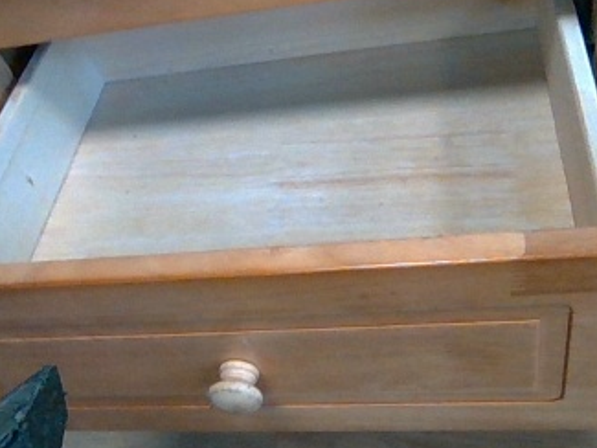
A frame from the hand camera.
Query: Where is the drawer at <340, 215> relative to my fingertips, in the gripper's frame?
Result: Right 2.0 centimetres, down 14.6 centimetres and forward 30.2 centimetres
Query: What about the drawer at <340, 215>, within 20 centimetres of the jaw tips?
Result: No
